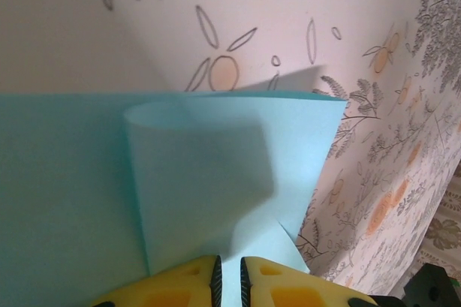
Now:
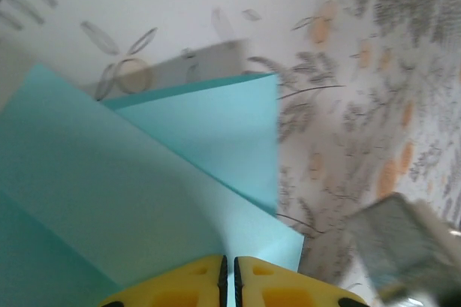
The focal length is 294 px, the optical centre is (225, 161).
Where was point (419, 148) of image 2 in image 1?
[411, 185]
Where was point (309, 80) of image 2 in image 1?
[358, 108]
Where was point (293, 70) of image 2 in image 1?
[350, 95]
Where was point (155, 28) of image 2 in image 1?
[256, 29]
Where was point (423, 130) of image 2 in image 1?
[419, 169]
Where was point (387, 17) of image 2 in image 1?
[431, 59]
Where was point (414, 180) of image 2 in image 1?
[398, 214]
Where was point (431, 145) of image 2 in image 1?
[420, 184]
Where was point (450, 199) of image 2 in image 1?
[415, 234]
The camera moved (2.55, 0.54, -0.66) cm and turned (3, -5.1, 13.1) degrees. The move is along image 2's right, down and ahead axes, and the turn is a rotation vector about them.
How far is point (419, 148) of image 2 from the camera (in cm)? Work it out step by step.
Same point in image 1: (411, 185)
Lens distortion: small
With the camera's turn undone = (411, 185) rotated by (-3, 5.1, -13.1) degrees = (453, 154)
Disparity in x = 453 - 419 = 34 px
Pixels from centre = 453 - 225 = 228 px
Depth = (focal length * move right - pixels from centre * move ahead) / disparity = (294 * 2.55 - 228 * (-0.66)) / 34 = (749.7 - (-150.48)) / 34 = 900.18 / 34 = 26.5 cm
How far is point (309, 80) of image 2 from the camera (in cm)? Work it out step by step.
Same point in image 1: (358, 108)
Lens distortion: small
With the camera's turn undone = (358, 108) rotated by (-3, 5.1, -13.1) degrees = (374, 89)
Disparity in x = 374 - 309 = 65 px
Pixels from centre = 374 - 225 = 149 px
Depth = (focal length * move right - pixels from centre * move ahead) / disparity = (294 * 2.55 - 149 * (-0.66)) / 65 = (749.7 - (-98.34)) / 65 = 848.04 / 65 = 13.0 cm
